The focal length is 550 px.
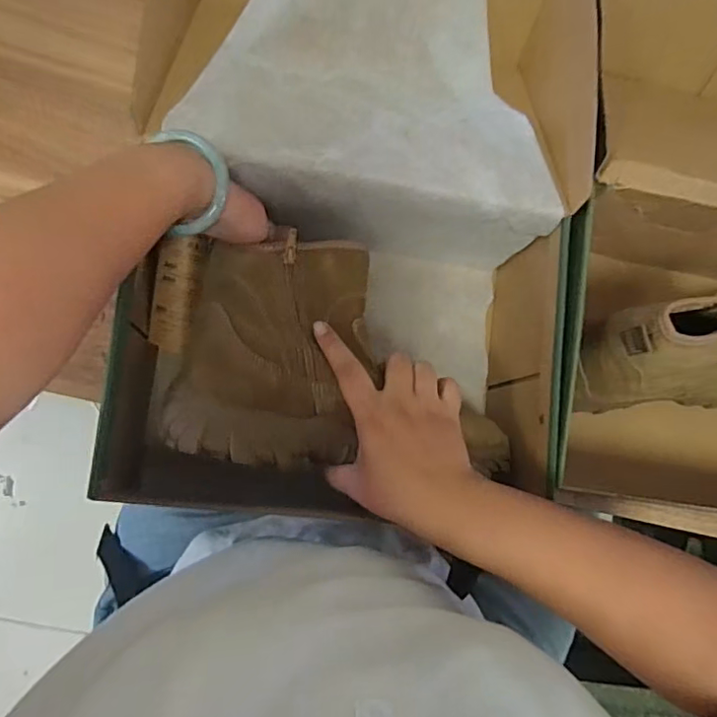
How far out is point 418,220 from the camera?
463 millimetres

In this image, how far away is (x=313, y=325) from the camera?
1.344 ft

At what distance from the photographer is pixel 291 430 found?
1.255ft

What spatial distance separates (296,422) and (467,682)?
7.97 inches

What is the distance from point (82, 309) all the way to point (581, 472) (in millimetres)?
600

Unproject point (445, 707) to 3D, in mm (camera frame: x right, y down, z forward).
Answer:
(35, 141, 215)

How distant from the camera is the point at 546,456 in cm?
41.0

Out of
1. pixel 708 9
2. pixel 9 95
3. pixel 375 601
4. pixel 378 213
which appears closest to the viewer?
pixel 375 601

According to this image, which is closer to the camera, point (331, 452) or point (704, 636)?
point (704, 636)

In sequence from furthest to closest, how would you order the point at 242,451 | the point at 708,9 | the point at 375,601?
the point at 708,9
the point at 242,451
the point at 375,601

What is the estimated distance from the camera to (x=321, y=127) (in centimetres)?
43.4

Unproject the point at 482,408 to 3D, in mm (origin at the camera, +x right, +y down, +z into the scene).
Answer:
(118, 50, 527)

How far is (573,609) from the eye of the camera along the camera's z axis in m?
0.31

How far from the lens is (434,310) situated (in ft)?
1.75

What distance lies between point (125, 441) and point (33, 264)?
0.617 ft

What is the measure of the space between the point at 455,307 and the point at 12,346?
0.39 m

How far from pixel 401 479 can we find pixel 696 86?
1.883 ft

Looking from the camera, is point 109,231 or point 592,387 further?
point 592,387

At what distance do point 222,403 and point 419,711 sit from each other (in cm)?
22.4

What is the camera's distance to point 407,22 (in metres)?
0.52

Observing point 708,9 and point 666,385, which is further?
point 708,9

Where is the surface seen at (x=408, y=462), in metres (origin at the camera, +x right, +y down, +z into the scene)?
(0.032, 0.068, 0.353)

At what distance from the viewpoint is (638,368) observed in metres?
0.45
